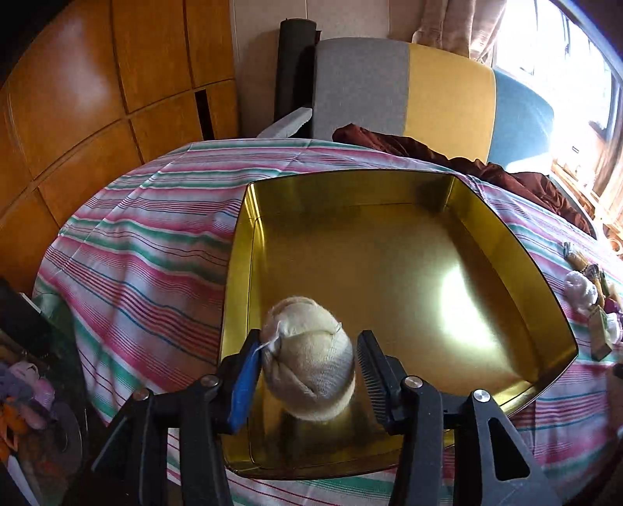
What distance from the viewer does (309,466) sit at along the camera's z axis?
0.386ft

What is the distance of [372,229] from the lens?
10.54 inches

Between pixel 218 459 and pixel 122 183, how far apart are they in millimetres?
678

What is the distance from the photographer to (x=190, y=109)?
0.752 meters

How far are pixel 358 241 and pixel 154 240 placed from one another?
10.59 inches

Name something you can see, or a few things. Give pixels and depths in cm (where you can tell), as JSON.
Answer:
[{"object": "maroon cloth", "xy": [472, 169], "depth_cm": 39.1}, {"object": "cream rolled sock", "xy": [310, 359], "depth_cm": 9.5}, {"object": "open gold tin", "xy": [389, 272], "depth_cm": 22.6}, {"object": "wooden cabinet", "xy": [96, 98]}]

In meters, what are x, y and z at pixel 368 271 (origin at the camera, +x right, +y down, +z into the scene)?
(0.057, -0.001, 0.227)

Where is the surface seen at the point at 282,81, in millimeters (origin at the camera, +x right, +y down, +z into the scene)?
(-120, -843, 807)

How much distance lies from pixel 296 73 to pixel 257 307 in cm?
105.7

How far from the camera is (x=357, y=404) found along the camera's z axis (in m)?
0.148

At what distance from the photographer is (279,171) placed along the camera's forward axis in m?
0.380

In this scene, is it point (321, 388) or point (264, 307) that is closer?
point (321, 388)

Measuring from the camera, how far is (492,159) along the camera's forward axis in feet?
2.277

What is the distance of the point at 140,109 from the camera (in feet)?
1.695

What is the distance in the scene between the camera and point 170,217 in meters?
0.314

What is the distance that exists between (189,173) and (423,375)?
0.509m

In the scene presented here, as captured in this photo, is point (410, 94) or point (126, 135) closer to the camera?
point (126, 135)

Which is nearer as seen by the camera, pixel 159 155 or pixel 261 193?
pixel 261 193
